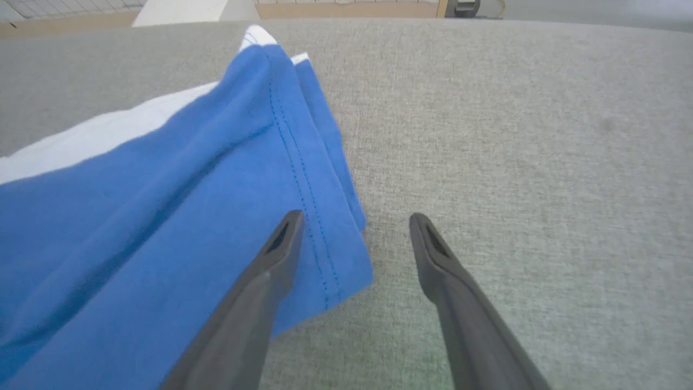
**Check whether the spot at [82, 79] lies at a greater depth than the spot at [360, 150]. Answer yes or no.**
yes

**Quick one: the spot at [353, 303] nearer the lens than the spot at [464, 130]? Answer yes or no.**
yes

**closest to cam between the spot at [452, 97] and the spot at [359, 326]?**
The spot at [359, 326] is closest.

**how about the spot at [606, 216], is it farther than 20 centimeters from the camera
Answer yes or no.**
no

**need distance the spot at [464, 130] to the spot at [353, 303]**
I get 10 centimeters.

